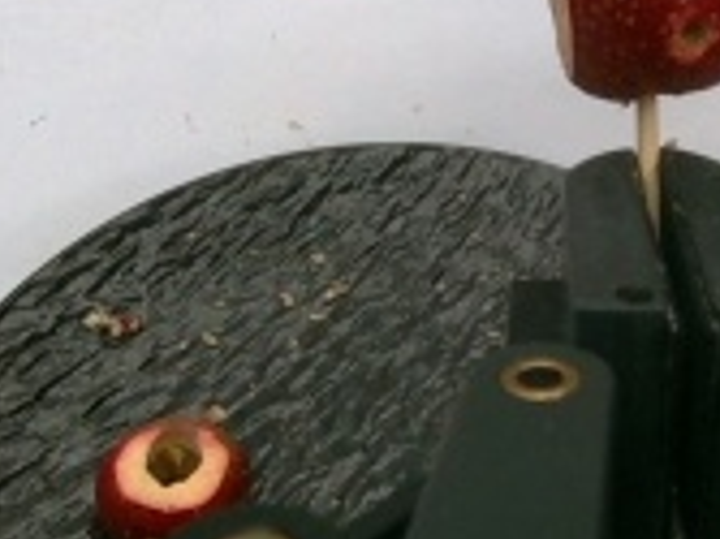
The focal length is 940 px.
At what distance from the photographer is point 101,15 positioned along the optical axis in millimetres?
358

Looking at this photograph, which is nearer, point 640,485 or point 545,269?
point 640,485

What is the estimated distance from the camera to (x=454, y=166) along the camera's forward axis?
274mm

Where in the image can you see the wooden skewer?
(640,131)

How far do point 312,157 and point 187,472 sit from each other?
10.1cm

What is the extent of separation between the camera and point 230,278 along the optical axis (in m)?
0.255

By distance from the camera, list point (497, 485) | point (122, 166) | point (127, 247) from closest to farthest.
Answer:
point (497, 485), point (127, 247), point (122, 166)

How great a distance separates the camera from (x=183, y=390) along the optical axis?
0.773 feet

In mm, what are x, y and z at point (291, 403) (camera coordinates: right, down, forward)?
(-15, 31, 235)

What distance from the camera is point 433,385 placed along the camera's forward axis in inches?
9.35

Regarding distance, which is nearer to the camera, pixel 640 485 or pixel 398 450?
pixel 640 485

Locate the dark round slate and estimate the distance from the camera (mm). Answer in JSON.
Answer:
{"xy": [351, 265], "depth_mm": 260}

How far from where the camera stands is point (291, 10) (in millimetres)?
363

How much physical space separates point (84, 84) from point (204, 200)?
9.4 cm

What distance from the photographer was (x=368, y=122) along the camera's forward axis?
319 millimetres

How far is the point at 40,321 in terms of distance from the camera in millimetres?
239

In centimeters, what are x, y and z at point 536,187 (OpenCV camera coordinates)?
(5.1, -2.4, 26.8)

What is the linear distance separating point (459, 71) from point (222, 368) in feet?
0.506

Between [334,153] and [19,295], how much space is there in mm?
88
